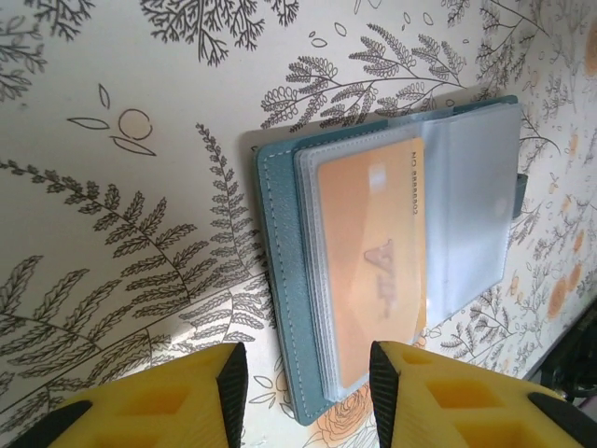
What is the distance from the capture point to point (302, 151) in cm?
10.7

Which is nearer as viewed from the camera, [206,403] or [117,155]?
[206,403]

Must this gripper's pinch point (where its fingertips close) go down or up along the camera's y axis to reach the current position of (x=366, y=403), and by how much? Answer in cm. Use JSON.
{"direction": "down", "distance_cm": 4.9}

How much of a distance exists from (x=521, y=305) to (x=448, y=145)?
18.7cm

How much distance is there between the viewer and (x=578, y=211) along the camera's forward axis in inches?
12.12

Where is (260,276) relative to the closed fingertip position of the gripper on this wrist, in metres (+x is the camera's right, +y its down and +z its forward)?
(-0.015, -0.018, 0.023)

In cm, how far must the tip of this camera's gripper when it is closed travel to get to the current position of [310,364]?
3.9

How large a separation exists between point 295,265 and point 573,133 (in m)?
0.260

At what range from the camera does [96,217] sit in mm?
85

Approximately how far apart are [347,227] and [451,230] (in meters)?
0.066

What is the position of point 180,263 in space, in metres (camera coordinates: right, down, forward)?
(-0.033, 0.011, 0.100)

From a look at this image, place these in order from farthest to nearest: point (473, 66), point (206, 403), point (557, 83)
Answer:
point (557, 83), point (473, 66), point (206, 403)

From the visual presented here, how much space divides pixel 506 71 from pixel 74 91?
0.195 m

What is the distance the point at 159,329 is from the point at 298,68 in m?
0.086

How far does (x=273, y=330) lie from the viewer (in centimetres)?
12.5

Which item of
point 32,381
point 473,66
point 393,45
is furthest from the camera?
point 473,66

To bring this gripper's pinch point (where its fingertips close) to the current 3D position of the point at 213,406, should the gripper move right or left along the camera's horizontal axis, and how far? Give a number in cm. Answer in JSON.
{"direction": "left", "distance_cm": 1.7}

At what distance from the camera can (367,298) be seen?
0.135 meters

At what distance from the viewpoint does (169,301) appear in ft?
0.327

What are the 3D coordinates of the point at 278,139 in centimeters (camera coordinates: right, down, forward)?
(-0.7, -2.6, 11.1)

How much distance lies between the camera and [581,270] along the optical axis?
35.2 centimetres

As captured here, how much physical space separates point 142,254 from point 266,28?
70 mm

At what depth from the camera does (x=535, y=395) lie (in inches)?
2.43

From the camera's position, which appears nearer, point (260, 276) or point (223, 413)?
point (223, 413)

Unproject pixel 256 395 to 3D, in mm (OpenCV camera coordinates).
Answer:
(-16, 59, 126)

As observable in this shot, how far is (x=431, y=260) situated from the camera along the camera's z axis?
0.518 feet

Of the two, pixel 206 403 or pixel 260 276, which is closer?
pixel 206 403
